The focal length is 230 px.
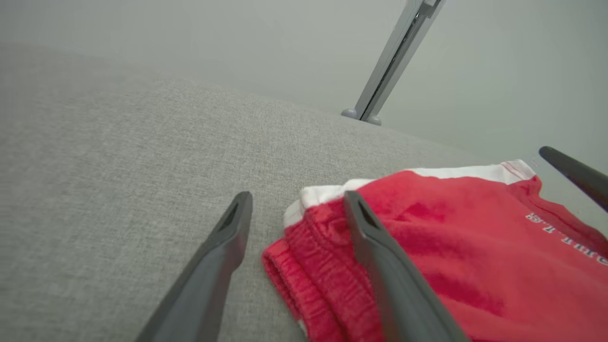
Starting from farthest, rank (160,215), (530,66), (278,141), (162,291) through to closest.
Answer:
(530,66) → (278,141) → (160,215) → (162,291)

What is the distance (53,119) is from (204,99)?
0.337ft

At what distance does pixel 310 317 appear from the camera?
0.092 meters

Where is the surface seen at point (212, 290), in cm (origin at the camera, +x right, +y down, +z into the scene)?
(-2.5, 3.0, 6.3)

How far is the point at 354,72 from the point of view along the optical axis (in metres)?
0.540

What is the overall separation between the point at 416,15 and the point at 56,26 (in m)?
0.752

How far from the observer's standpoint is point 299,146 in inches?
7.61

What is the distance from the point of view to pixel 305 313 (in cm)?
9.2

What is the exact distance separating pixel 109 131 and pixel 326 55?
18.74 inches

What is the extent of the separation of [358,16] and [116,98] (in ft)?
1.531

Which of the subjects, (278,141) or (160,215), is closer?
(160,215)

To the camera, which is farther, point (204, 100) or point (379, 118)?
point (379, 118)

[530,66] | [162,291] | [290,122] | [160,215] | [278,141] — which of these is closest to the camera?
[162,291]

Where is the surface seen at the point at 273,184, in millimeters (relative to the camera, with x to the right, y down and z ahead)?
(-20, 2, 150)

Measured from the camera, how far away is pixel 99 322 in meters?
0.078

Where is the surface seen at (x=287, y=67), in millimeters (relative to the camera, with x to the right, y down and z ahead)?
(-38, -260, 530)

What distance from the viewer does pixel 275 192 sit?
0.477 ft

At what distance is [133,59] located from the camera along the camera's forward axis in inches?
20.01

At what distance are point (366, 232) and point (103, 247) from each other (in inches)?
4.25

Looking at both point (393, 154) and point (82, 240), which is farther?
point (393, 154)

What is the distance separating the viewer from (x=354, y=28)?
18.74 inches

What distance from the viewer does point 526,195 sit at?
229 millimetres

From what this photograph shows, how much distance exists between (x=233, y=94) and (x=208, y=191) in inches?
5.35
